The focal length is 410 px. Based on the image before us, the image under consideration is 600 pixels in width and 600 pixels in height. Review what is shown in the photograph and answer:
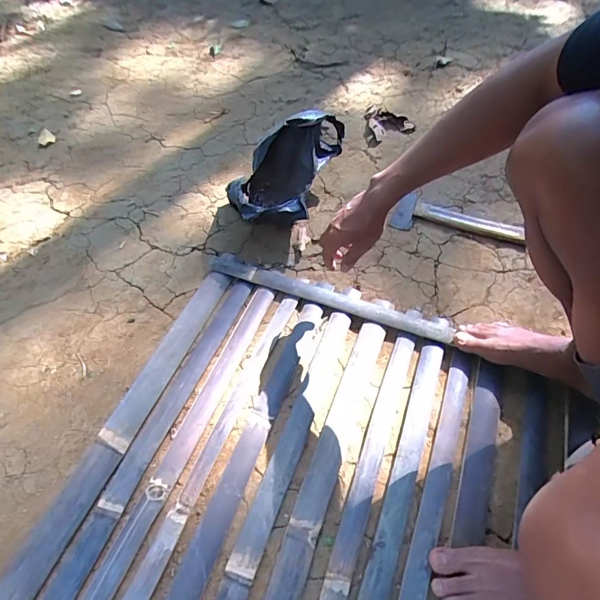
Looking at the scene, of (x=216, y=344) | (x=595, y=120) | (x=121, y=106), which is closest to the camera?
(x=595, y=120)

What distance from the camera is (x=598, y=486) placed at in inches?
7.38

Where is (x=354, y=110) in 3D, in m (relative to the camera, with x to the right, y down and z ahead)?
(0.148, -0.512, 1.109)

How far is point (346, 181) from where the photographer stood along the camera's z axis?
0.93m

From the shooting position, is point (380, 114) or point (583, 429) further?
point (380, 114)

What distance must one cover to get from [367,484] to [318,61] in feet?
3.90

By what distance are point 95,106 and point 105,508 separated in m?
1.12

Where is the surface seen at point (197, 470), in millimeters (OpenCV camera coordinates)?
(-144, 239, 577)

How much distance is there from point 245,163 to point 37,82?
2.681 feet

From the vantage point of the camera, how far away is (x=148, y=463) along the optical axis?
59.2cm

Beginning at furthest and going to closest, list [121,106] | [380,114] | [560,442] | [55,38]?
[55,38]
[121,106]
[380,114]
[560,442]

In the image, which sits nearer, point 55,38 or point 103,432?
point 103,432

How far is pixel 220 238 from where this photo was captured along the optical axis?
869 mm

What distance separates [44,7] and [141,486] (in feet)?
6.78

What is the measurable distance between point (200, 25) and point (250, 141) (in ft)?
2.35

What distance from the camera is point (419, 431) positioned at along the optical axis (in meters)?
0.61

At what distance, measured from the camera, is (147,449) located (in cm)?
60.0

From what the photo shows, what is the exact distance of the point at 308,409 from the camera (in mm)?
626

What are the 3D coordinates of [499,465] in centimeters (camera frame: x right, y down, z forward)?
(28.2, 23.4, 58.1)

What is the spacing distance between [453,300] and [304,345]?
28.8cm

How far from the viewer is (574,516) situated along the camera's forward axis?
0.619 feet

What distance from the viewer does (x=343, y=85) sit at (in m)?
1.18

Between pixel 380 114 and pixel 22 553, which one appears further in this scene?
pixel 380 114
